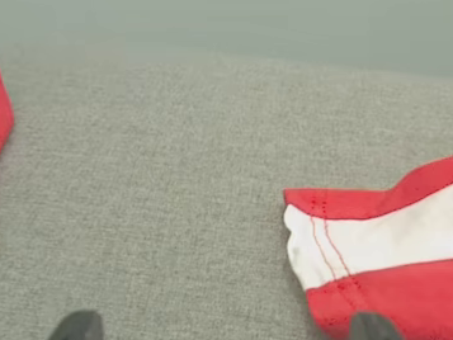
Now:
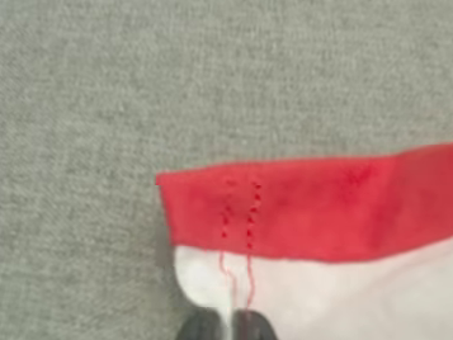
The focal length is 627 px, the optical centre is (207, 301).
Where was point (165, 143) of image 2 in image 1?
[281, 187]
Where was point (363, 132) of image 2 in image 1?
[374, 186]
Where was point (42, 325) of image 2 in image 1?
[235, 246]
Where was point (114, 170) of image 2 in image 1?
[259, 196]
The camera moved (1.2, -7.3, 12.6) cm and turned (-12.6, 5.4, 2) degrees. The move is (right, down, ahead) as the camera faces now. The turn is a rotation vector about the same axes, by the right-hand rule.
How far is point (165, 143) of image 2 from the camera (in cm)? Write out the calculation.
Match in image 1: (281, 187)
Lens distortion: small
Corrected for the turn = (281, 187) rotated by (12.6, -5.4, -2) degrees = (218, 36)
Disparity in y = 36 − 143 = -107 px
Pixels from centre = 36 − 301 = -265 px
Depth = (focal length × move down − pixels from centre × move ahead) / disparity = (627 × (-7.3) − (-265) × 12.6) / (-107) = (-4577.1 − (-3339)) / (-107) = -1238.1 / (-107) = 11.6 cm
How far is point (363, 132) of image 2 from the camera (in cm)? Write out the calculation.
Match in image 1: (374, 186)
Lens distortion: small
Corrected for the turn = (374, 186) rotated by (12.6, -5.4, -2) degrees = (314, 34)
Disparity in y = 34 − 132 = -98 px
Pixels from centre = 34 − 301 = -267 px
Depth = (focal length × move down − pixels from centre × move ahead) / disparity = (627 × (-7.3) − (-267) × 12.6) / (-98) = (-4577.1 − (-3364.2)) / (-98) = -1212.9 / (-98) = 12.4 cm
